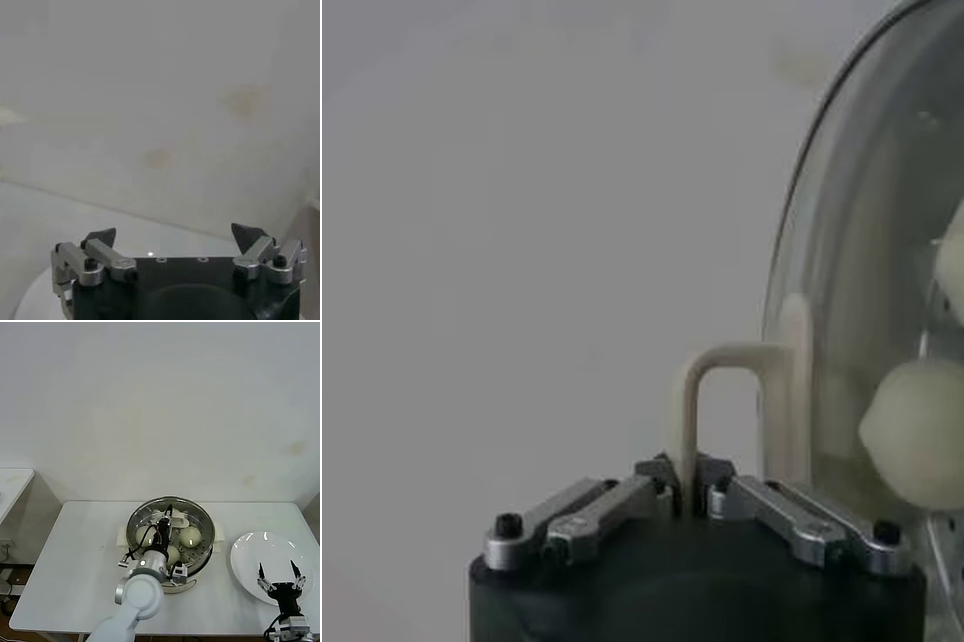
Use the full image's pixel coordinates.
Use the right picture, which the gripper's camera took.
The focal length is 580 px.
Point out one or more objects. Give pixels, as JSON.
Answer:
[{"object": "glass", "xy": [865, 210]}]

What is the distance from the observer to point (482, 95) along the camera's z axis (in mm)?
546

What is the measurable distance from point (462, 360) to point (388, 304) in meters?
0.081

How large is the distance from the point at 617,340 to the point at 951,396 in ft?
1.009

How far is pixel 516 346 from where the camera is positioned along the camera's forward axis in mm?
513

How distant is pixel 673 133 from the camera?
1.798 feet

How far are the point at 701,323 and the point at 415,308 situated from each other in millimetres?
255

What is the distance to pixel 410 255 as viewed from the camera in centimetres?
51.8

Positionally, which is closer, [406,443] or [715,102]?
[406,443]

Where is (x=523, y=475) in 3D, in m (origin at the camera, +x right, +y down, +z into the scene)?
(-0.102, 0.132, 0.492)

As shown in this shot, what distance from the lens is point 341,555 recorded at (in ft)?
1.555

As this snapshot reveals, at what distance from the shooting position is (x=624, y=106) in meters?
0.550

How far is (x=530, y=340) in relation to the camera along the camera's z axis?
1.688 ft

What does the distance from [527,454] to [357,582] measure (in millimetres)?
168

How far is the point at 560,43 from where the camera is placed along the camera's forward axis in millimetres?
556

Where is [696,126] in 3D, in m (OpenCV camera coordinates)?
(0.051, -0.186, 0.550)
